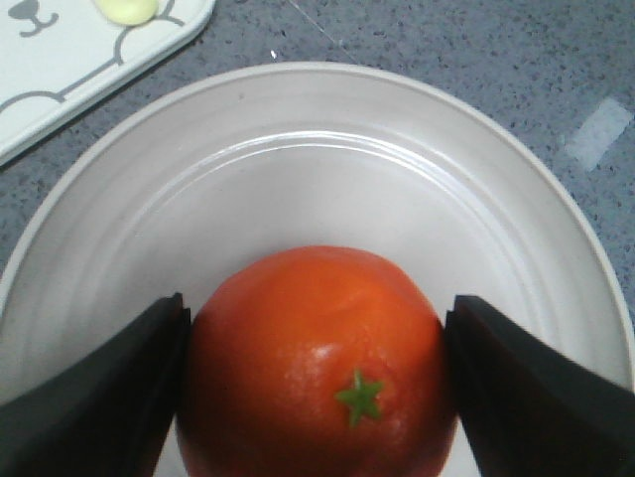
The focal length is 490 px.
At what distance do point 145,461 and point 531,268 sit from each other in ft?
0.471

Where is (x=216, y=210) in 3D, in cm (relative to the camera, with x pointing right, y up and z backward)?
(-3.7, 0.2, -17.9)

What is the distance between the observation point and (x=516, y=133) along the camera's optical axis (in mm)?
210

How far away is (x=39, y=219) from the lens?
145mm

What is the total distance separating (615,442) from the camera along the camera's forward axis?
62mm

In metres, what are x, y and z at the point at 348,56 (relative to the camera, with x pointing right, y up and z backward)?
(0.013, 0.069, -0.210)

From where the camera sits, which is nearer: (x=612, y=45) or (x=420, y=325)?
(x=420, y=325)

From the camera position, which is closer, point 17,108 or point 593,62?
point 17,108

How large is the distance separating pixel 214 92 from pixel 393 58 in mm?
87

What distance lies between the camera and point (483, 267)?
185mm

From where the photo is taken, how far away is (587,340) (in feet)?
0.549

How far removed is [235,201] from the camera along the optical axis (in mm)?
180

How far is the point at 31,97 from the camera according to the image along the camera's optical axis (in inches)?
7.04

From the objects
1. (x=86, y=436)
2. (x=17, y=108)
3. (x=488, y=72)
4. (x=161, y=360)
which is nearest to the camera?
(x=86, y=436)

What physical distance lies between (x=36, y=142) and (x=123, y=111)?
0.105ft

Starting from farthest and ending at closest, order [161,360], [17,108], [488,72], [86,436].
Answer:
[488,72]
[17,108]
[161,360]
[86,436]

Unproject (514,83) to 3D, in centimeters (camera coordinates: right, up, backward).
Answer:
(8.7, 5.9, -21.8)

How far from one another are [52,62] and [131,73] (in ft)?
0.103

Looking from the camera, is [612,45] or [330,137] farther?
[612,45]

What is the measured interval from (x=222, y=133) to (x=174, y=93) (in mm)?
21

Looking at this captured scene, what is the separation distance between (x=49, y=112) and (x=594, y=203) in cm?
21.4

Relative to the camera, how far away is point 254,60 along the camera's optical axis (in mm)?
202

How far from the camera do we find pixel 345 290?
102 millimetres
